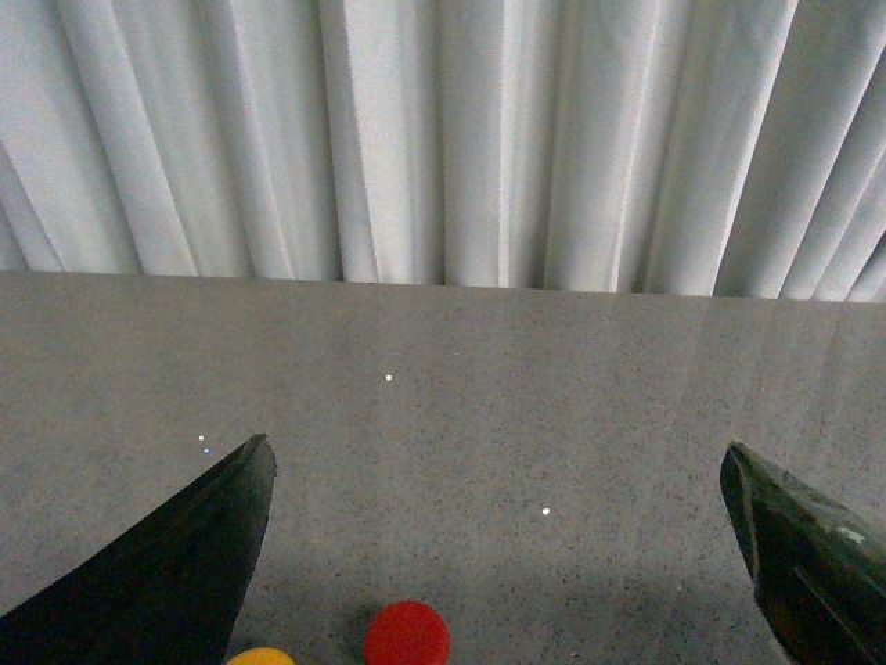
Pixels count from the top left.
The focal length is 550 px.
How much reach is still needed along the approach axis to get level with the round red cap? (Unit: centimetres) Digits only.
6.7
How far left/right must the TCP travel to sit in line with the round red cap? (Unit: centimetres)
left 2.5
Gripper vs the round red cap in the camera picture: move up or move down to point straight at it?
down
